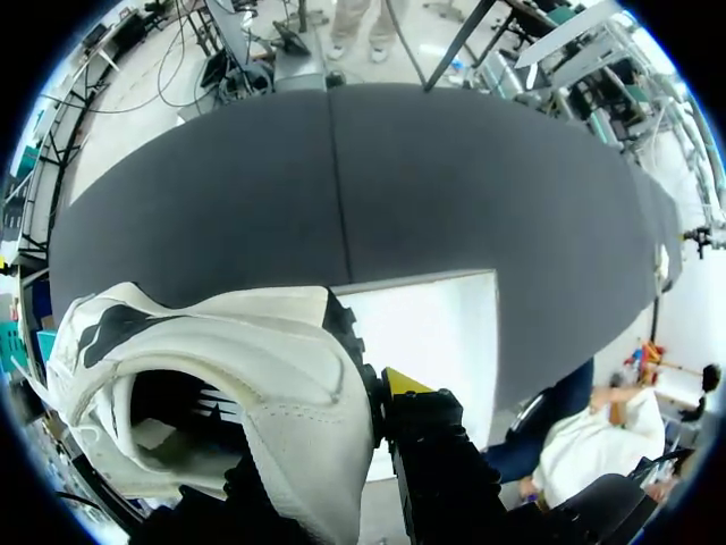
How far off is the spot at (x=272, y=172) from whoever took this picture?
roughly 0.342 m

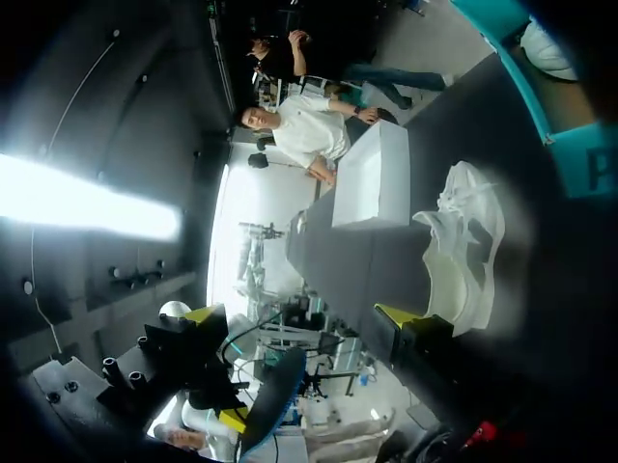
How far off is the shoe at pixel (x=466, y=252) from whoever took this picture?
roughly 0.208 m

